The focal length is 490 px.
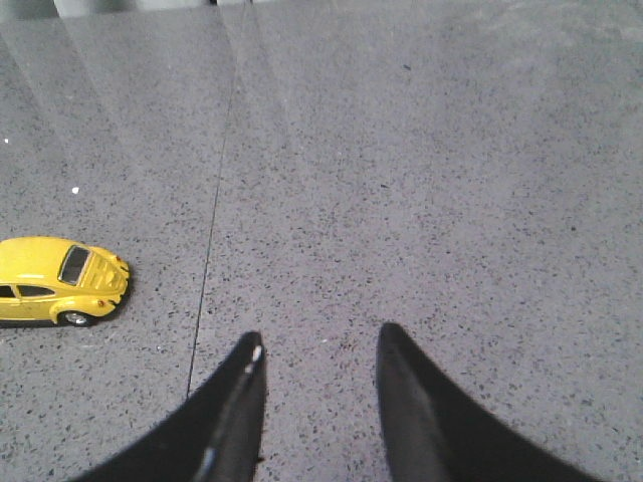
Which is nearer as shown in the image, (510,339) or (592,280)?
(510,339)

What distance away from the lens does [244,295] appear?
0.989 ft

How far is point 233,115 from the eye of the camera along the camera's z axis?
44.0cm

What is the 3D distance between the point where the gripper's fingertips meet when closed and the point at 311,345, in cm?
16.1

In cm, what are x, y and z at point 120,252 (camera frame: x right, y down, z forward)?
(-13.3, 1.6, 33.3)

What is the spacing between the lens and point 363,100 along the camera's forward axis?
0.444m

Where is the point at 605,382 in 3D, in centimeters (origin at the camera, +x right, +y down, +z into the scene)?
(14.4, 7.7, 25.0)

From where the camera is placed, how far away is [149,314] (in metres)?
0.296

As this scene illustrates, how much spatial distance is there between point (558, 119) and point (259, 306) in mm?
289

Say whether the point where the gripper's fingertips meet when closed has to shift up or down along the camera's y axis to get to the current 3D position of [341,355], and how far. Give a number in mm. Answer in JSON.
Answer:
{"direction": "down", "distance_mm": 37}

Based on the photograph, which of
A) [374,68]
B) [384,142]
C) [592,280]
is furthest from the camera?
[374,68]

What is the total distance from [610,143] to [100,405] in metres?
0.390

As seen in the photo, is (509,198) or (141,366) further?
(509,198)

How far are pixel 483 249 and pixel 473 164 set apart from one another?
8.6cm

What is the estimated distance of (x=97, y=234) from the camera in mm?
347

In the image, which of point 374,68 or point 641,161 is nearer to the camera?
point 641,161

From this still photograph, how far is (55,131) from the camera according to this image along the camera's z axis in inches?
17.31

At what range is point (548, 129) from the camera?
0.398 meters

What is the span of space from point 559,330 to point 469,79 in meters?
0.268

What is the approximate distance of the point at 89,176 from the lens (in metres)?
0.393

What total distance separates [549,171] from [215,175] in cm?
24.9

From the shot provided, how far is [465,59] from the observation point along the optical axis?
0.483m

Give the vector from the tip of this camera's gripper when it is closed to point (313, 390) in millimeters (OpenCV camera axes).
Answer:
(-5, 51, 140)

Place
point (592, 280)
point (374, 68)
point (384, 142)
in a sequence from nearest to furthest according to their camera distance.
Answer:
1. point (592, 280)
2. point (384, 142)
3. point (374, 68)

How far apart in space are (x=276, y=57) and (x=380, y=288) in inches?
12.30

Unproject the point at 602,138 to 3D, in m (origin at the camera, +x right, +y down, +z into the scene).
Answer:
(0.220, -0.071, 0.386)

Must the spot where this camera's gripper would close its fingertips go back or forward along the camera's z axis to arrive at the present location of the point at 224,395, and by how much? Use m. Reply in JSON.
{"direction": "back", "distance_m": 0.033}
